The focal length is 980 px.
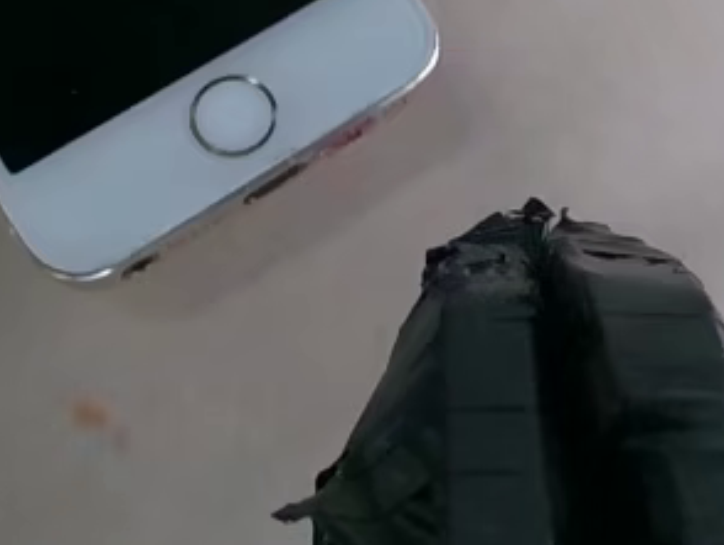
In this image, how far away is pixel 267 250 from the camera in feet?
0.42

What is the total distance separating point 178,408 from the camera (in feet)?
0.41

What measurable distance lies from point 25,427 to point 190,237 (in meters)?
0.03

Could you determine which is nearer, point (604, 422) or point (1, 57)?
point (604, 422)

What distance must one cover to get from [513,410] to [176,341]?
6.8 cm

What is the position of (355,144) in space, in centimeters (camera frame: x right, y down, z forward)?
(-0.1, -1.7, 13.2)

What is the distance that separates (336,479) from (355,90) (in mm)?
67

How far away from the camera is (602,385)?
6.7cm

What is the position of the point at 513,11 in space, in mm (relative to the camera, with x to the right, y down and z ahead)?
(23, -39, 142)

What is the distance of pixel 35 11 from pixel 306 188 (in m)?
0.04

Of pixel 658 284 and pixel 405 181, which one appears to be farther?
pixel 405 181

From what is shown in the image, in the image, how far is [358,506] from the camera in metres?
0.06

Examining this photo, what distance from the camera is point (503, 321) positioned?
0.07 m

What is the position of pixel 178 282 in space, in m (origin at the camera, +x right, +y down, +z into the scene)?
(-0.023, 0.001, 0.126)

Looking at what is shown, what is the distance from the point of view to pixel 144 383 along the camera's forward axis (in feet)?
0.41

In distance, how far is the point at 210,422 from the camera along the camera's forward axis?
0.12 metres

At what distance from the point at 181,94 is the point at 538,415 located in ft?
0.23

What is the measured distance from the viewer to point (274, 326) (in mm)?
127

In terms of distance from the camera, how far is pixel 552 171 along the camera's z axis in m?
0.14
